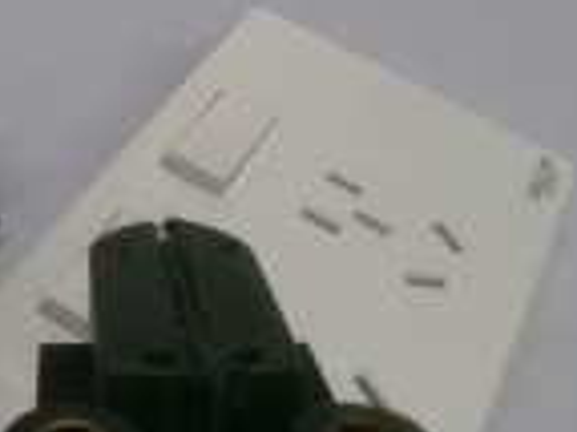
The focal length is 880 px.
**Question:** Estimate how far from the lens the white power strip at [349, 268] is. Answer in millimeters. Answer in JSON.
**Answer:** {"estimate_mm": 178}

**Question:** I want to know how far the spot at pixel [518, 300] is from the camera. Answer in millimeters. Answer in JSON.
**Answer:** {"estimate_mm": 187}

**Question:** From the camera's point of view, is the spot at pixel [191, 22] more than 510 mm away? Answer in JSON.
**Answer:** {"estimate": false}

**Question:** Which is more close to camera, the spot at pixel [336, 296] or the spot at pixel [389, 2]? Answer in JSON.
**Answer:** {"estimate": "spot at pixel [336, 296]"}

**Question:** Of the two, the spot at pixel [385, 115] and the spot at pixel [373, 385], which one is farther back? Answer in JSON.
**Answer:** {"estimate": "spot at pixel [385, 115]"}

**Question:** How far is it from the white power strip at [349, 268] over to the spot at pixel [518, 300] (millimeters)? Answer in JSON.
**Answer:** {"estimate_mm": 34}

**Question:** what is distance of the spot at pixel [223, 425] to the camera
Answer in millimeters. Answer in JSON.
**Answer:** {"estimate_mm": 76}

